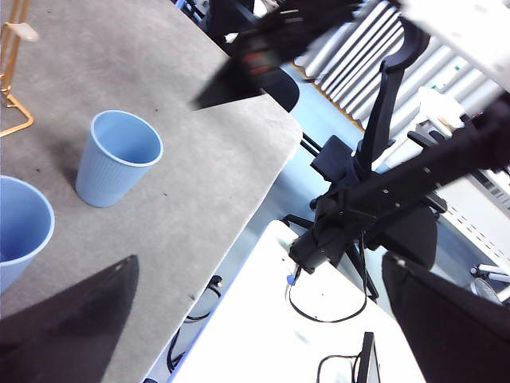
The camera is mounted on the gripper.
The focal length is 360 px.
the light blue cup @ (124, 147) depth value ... 45.8 centimetres
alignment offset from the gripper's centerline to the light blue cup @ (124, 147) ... left by 17.2 centimetres, down by 3.6 centimetres
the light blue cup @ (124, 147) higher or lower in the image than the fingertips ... higher
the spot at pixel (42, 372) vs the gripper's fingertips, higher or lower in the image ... lower
